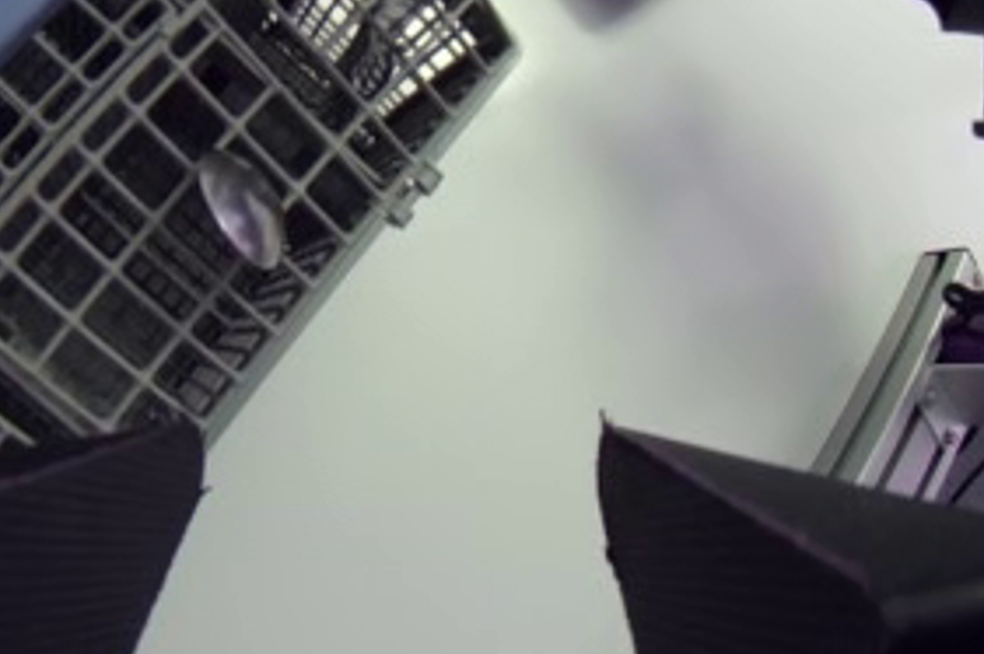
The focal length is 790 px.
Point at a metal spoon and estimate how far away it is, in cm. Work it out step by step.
Pixel: (236, 201)
Edges: (207, 154), (281, 265)
Size in the image = sqrt((281 - 207)^2 + (265 - 154)^2) = 133 px
True size ≈ 2.9 cm
Depth = focal length * true size / size in the image = 790 * 2.9 / 133 = 17.2 cm
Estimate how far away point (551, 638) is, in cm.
33.7
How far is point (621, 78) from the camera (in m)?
0.386
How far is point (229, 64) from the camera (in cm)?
18.7
